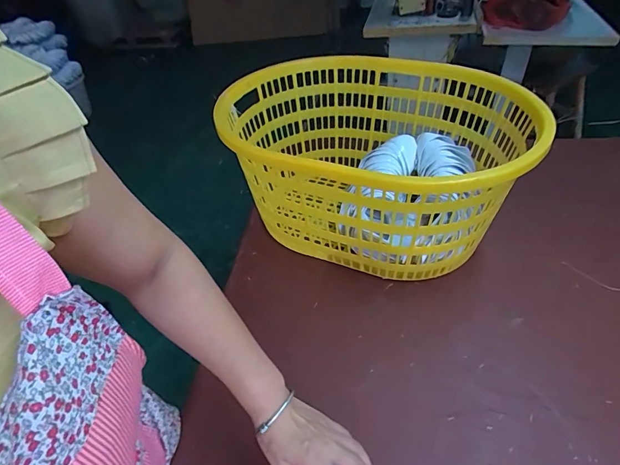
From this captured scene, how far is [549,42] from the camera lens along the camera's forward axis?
1.364m

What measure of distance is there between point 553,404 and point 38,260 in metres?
0.686

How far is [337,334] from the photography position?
27.72 inches

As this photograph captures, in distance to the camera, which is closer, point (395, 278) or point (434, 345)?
point (434, 345)

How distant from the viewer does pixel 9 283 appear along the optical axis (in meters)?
0.177

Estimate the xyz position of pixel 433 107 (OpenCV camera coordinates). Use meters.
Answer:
(0.276, -0.279, 0.862)

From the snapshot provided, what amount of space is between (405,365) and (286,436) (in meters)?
0.281

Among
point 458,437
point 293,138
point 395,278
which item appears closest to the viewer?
point 458,437

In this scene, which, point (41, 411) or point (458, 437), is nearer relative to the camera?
point (41, 411)

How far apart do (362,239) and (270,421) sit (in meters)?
0.366

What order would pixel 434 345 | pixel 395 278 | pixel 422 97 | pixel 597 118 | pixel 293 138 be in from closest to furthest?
pixel 434 345 < pixel 395 278 < pixel 422 97 < pixel 293 138 < pixel 597 118

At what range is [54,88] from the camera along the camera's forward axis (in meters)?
0.204

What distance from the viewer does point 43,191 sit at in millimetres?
211

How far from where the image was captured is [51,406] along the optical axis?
0.614ft

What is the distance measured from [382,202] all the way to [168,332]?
365 millimetres

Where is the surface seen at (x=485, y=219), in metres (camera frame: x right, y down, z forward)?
(0.305, -0.023, 0.668)

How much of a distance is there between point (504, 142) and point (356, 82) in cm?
38.3

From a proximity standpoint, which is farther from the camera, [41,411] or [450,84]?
[450,84]

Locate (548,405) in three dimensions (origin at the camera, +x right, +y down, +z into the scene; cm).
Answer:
(36.2, 26.2, 58.4)

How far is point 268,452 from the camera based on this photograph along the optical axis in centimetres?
44.4

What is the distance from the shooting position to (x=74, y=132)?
210mm

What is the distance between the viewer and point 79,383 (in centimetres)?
20.9

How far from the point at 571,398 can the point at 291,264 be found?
539mm
